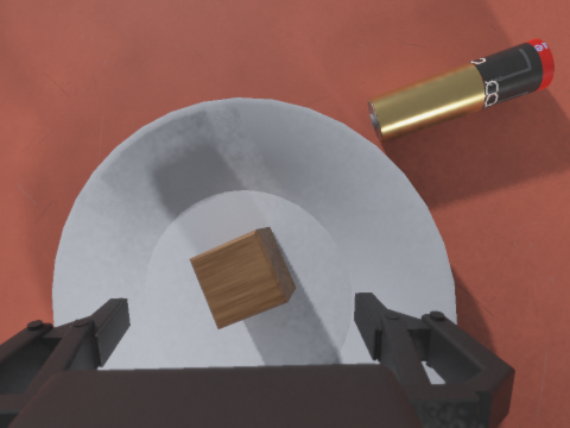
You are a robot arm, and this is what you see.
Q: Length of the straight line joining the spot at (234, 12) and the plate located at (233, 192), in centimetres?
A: 9.3 centimetres
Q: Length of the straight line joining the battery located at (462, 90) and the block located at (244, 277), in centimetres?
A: 11.8 centimetres
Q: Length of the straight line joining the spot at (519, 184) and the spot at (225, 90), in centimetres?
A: 14.7 centimetres
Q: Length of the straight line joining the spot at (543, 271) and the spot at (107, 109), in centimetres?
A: 23.2 centimetres
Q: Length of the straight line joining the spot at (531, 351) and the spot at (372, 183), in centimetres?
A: 10.4 centimetres
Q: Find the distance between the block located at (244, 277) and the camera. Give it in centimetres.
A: 15.4 centimetres
